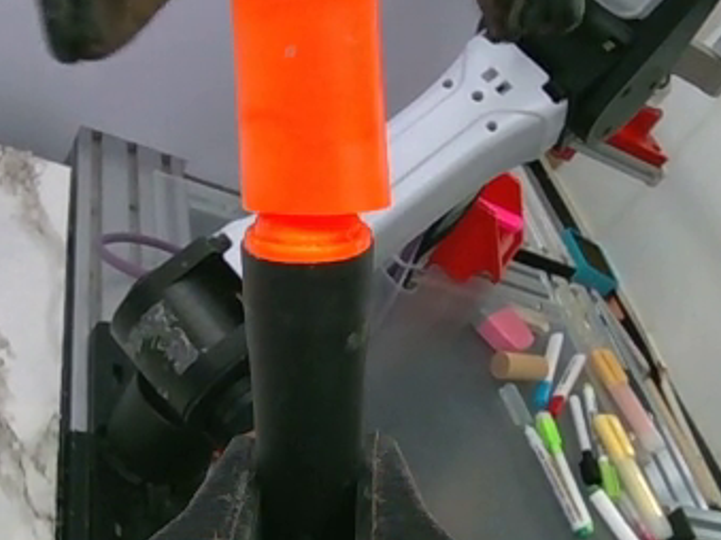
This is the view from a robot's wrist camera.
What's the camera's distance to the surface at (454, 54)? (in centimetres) The surface at (454, 54) sits about 77.3 centimetres away.
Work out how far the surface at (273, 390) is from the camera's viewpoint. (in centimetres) The surface at (273, 390) sits about 11.5 centimetres away.
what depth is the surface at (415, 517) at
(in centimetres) I'd estimate 10.6 centimetres.
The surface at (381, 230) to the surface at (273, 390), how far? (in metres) Looks like 0.352 metres.
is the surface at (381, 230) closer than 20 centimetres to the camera Nope
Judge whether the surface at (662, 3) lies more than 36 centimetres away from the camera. Yep
